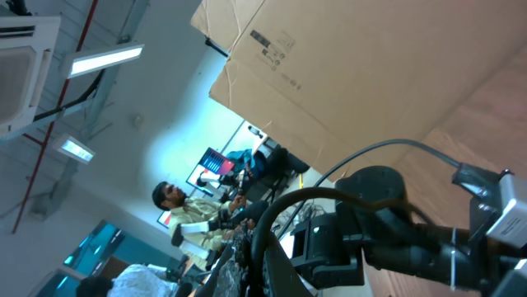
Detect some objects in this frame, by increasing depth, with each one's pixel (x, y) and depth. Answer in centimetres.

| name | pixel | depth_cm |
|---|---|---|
| brown cardboard box | [328, 81] | 83.1 |
| white air conditioner | [26, 44] | 169.3 |
| fluorescent ceiling light | [75, 64] | 236.2 |
| computer monitor | [212, 164] | 313.7 |
| fluorescent ceiling light | [67, 145] | 323.2 |

